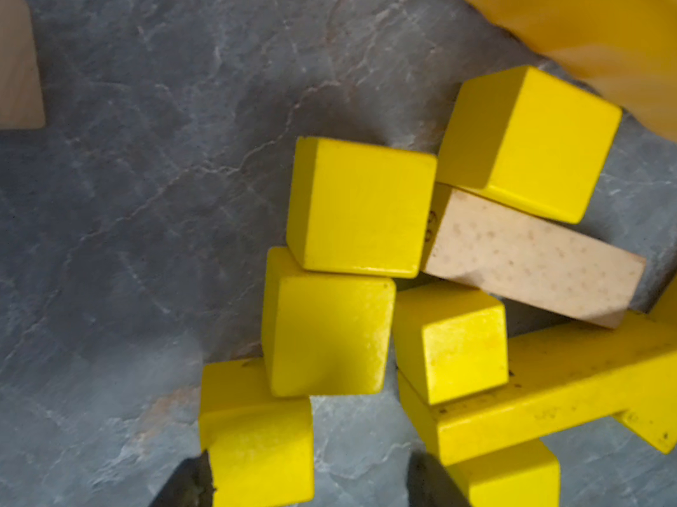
In 3D, how far are the fingertips from the small yellow wooden cube at (257,444)?
Answer: roughly 0.019 metres
